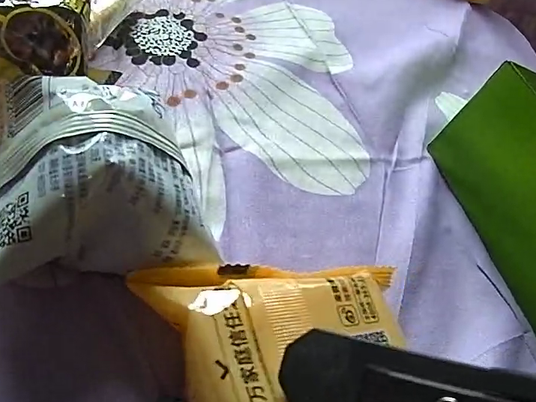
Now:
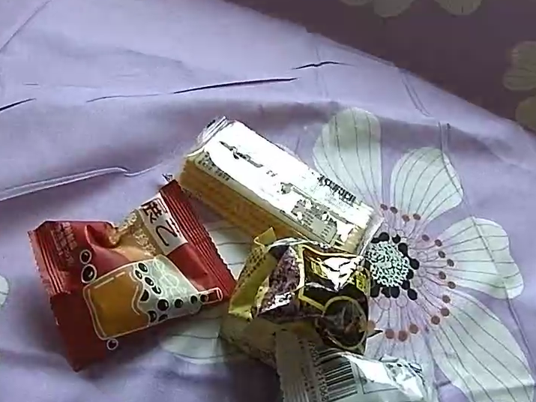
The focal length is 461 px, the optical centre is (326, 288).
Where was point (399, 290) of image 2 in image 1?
[176, 59]
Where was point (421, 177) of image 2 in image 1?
out of view
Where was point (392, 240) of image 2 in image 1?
[173, 16]
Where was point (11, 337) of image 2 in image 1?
out of view
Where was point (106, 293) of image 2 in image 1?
out of view
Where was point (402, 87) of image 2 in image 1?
out of view
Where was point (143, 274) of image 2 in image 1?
out of view
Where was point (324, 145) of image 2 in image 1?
out of view
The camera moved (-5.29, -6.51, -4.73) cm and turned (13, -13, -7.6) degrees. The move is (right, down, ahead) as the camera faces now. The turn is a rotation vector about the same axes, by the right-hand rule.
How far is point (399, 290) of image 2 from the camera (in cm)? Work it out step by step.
In image 1: (176, 59)
Lens distortion: too large to triangulate
Estimated depth ≈ 25.7 cm
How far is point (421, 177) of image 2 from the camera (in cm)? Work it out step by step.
In image 1: out of view, so can't triangulate
Estimated depth ≈ 33.2 cm
